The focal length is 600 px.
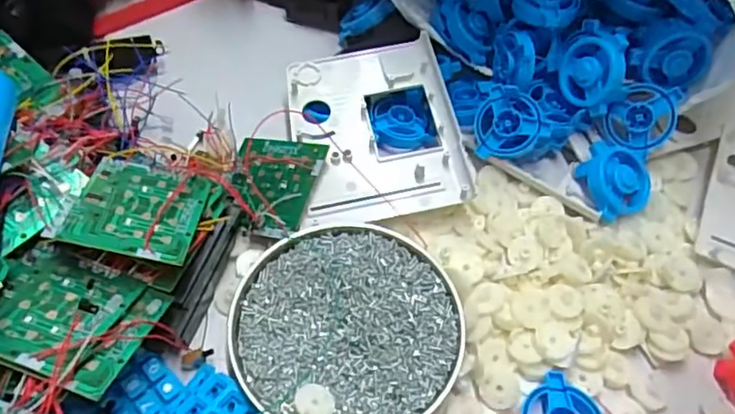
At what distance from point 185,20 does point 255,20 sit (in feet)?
0.199

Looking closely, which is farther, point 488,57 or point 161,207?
point 488,57

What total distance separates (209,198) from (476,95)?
222 millimetres

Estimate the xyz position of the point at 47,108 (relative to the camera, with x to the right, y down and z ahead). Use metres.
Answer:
(-0.209, -0.064, 0.394)

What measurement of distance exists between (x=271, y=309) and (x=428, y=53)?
0.225 m

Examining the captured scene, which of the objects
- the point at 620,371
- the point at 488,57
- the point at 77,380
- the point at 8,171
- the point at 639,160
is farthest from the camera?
the point at 488,57

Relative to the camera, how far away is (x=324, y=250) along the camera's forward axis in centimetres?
38.8

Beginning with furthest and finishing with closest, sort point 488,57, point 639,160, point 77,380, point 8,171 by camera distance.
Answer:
point 488,57, point 639,160, point 8,171, point 77,380

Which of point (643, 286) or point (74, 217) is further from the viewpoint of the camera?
point (643, 286)

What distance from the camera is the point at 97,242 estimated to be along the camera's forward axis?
12.90 inches

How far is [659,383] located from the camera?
36.5cm

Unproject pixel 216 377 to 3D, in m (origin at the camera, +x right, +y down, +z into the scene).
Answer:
(-0.086, 0.098, 0.347)

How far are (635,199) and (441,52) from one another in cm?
18.3

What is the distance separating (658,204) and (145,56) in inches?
16.14

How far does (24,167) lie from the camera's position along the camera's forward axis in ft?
1.094

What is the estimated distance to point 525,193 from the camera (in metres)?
0.444

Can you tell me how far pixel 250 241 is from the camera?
1.335 ft

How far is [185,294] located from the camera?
1.159 feet

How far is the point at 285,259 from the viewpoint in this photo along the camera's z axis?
38.4cm

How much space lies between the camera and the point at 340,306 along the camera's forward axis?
377mm

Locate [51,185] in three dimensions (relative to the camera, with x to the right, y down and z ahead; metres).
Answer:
(-0.180, -0.012, 0.344)

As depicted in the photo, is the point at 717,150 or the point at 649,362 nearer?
the point at 649,362

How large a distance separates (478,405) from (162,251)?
7.93 inches
